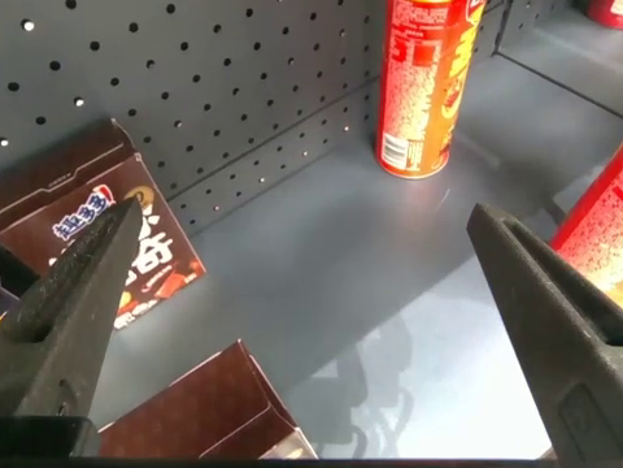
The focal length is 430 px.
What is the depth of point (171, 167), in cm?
33.1
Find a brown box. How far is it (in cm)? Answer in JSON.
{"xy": [51, 196], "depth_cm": 23.8}
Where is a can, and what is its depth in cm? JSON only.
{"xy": [431, 25], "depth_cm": 27.1}
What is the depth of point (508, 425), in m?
0.268
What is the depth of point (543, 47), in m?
0.464
